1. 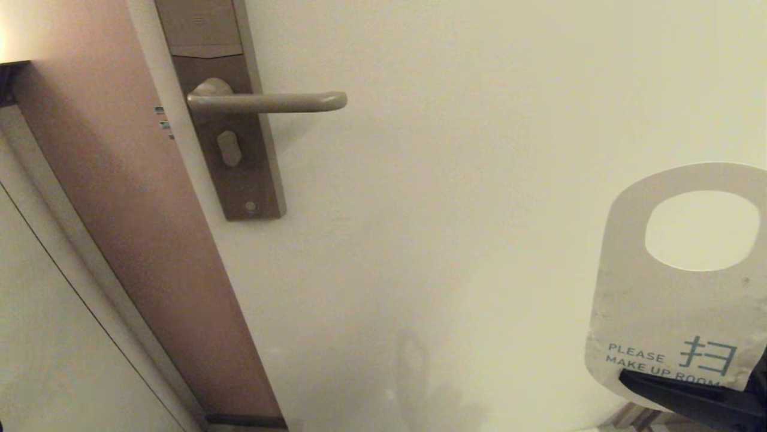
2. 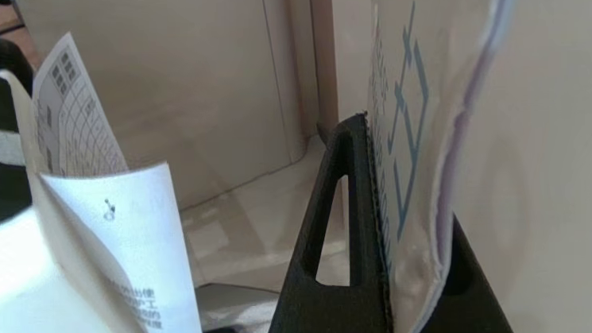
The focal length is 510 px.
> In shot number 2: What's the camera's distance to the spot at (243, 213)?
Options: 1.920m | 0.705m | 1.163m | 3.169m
1.163m
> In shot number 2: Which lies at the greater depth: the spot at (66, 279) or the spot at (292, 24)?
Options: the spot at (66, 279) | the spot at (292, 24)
the spot at (292, 24)
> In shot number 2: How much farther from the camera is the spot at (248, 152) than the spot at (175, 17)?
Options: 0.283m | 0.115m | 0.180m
0.283m
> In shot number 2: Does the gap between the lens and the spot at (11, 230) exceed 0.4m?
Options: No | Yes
No
